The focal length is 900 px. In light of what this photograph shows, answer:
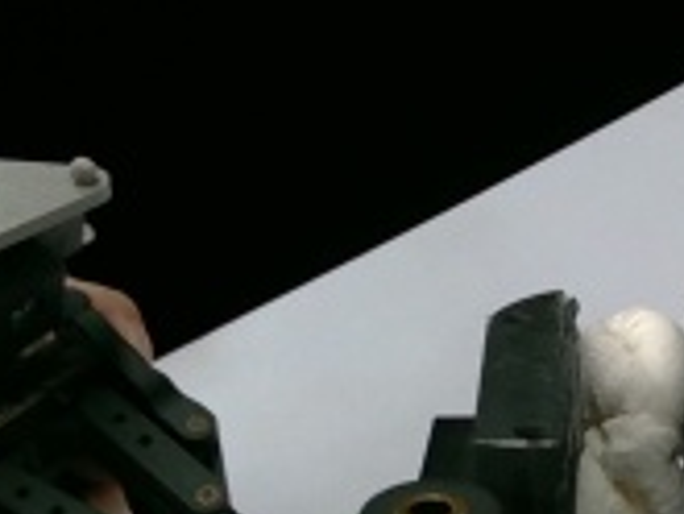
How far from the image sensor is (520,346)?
0.287 feet

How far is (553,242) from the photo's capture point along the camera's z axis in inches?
19.36

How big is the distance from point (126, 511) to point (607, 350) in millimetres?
192

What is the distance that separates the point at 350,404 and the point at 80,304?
0.688ft

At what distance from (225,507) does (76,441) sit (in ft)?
0.148

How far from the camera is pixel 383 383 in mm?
448

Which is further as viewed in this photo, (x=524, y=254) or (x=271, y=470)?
(x=524, y=254)

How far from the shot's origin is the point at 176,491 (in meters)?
0.227

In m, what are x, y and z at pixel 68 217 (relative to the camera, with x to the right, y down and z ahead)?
(-0.058, -0.008, 0.218)

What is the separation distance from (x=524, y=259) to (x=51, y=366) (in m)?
0.300

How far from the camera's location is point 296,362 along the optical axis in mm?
503

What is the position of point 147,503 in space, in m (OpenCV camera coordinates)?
(-0.047, 0.063, 0.242)

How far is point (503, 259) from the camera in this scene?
0.500 m

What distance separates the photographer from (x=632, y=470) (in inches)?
3.38

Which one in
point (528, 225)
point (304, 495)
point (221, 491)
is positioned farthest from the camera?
point (528, 225)

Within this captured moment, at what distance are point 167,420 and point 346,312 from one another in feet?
0.947

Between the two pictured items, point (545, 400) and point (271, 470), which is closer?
point (545, 400)

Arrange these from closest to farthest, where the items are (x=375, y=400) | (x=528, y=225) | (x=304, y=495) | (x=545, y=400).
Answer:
(x=545, y=400) → (x=304, y=495) → (x=375, y=400) → (x=528, y=225)

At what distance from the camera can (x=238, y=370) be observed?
52.3 centimetres

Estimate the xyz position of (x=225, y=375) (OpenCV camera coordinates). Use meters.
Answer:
(-0.061, 0.066, 0.526)

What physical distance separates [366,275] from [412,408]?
14.7 cm

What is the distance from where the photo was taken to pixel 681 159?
0.506m

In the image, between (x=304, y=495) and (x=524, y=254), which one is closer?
(x=304, y=495)
